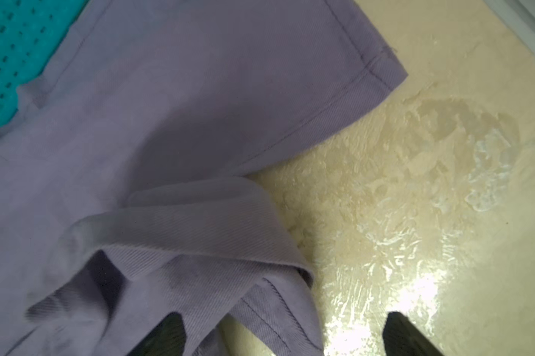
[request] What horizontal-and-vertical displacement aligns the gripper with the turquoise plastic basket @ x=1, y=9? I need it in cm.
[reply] 19.1 centimetres left, then 11.1 centimetres up
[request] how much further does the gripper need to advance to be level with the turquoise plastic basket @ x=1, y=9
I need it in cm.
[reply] 13.7 centimetres
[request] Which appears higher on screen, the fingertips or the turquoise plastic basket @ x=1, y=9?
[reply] the turquoise plastic basket @ x=1, y=9
